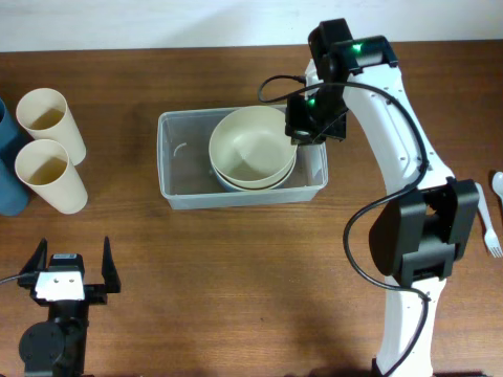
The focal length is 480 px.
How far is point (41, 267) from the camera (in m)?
0.754
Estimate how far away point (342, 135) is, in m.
0.787
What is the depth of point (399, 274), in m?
0.569
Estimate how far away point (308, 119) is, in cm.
76.9
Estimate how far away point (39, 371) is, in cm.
57.9
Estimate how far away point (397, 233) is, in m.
0.525
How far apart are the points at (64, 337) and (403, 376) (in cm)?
45.7
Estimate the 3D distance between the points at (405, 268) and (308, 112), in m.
0.307
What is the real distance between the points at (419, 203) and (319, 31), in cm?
33.4
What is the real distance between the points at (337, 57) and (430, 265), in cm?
28.6
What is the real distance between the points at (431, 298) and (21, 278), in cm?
56.0
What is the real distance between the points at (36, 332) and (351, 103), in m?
0.499
